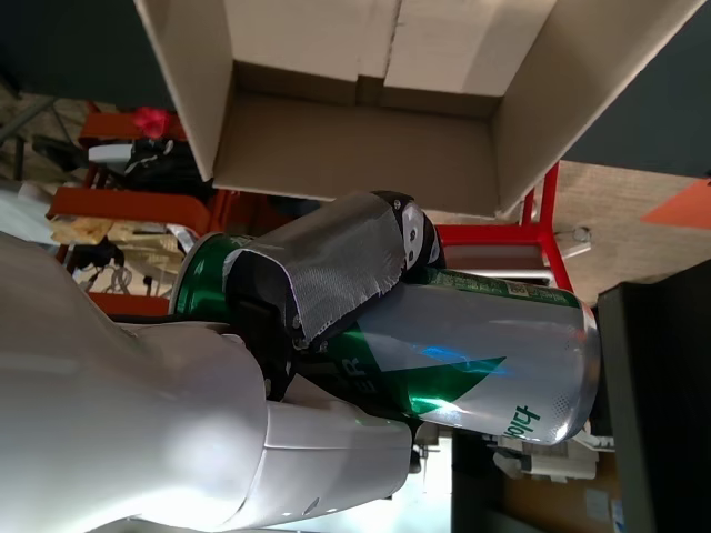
1. What distance is the spot at x=512, y=449 from the camera at?
Options: 3.19 meters | 4.99 meters
3.19 meters
2. I'd like the distance from the camera to the spot at x=530, y=464.
Options: 2.97 meters | 1.68 meters
2.97 meters
3. If I'm looking through this camera, how far away is the spot at x=666, y=273?
Options: 2.39 meters | 3.39 meters | 1.19 meters | 1.68 meters
2.39 meters
4. Please tell me the depth of the spot at x=576, y=96 as seen from the camera.
Options: 0.23 meters | 0.33 meters | 0.16 meters | 0.11 meters
0.23 meters
5. I need to know which of the spot at x=616, y=285 and the spot at x=606, y=130 is farther from the camera.
Options: the spot at x=616, y=285 | the spot at x=606, y=130
the spot at x=616, y=285
6. What's the camera depth reading for the spot at x=394, y=96?
Options: 0.15 meters | 0.22 meters | 0.33 meters
0.33 meters
7. What's the spatial distance between the spot at x=606, y=130 and the spot at x=394, y=96?
Options: 0.18 meters | 0.32 meters
0.18 meters
